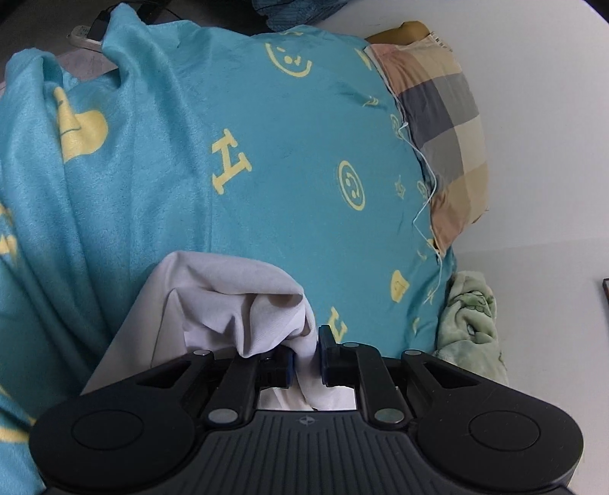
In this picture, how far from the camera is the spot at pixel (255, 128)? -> 25.3 centimetres.
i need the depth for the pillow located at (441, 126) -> 73.1 centimetres.
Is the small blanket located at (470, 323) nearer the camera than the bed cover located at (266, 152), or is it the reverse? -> The bed cover.
